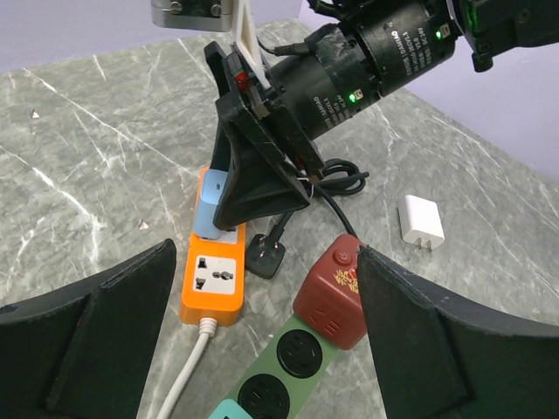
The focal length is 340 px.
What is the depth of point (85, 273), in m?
0.286
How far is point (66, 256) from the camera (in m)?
0.291
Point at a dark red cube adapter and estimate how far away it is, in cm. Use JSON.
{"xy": [327, 303], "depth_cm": 24.0}
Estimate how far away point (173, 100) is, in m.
0.466
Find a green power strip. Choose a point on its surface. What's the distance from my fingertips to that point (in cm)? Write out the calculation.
Where the fingertips would meet: at (264, 252), depth ≈ 14.9 cm
Green power strip: at (266, 364), depth ≈ 25.1 cm
Ahead = object depth - fingertip depth = 25.1 - 14.9 = 10.2 cm
Right of the fingertips ≈ -0.3 cm
Down from the fingertips ≈ 9.5 cm
Total distance = sqrt(ahead^2 + right^2 + down^2) = sqrt(10.2^2 + (-0.3)^2 + 9.5^2) = 13.9 cm
